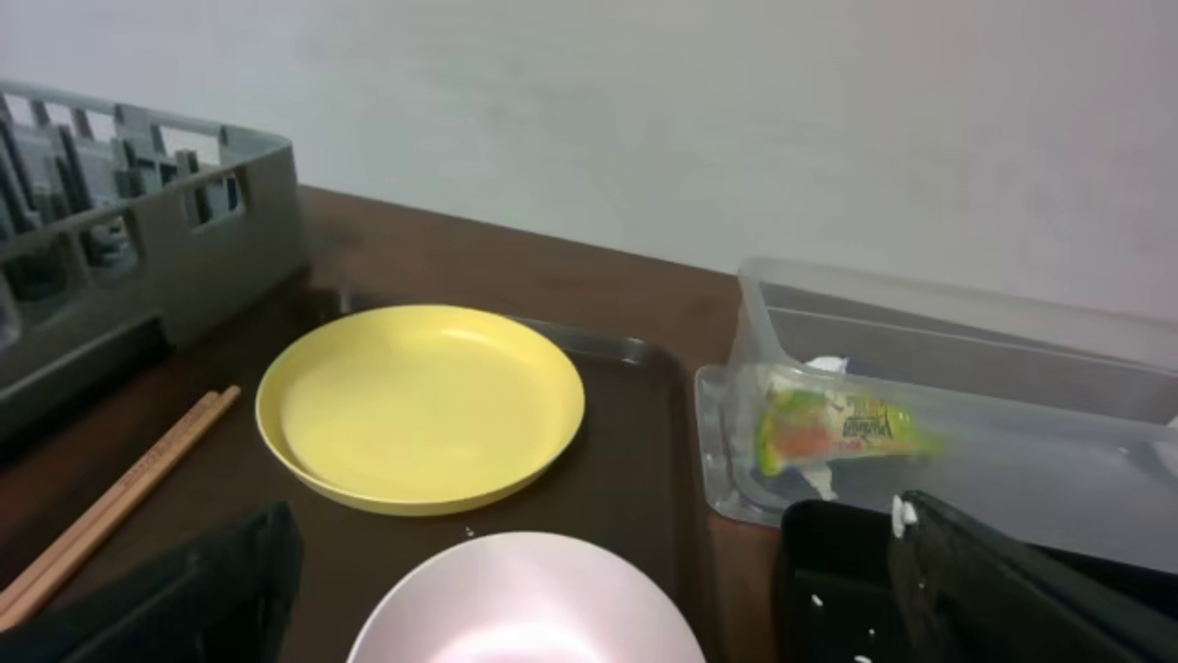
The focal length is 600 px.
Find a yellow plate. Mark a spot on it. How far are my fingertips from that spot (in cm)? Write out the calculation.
Where the fingertips would meet: pixel (582, 548), depth: about 9.5 cm
Yellow plate: pixel (424, 396), depth: about 37.2 cm
Forward = object depth - fingertip depth = 37.2 - 9.5 = 27.7 cm
Right of the fingertips: about -9.9 cm
Down from the fingertips: about 0.8 cm
Straight-line distance = sqrt(forward^2 + right^2 + down^2) = sqrt(27.7^2 + (-9.9)^2 + 0.8^2) = 29.4 cm
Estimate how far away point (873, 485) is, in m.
0.335
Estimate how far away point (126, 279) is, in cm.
33.8
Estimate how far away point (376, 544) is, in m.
0.277
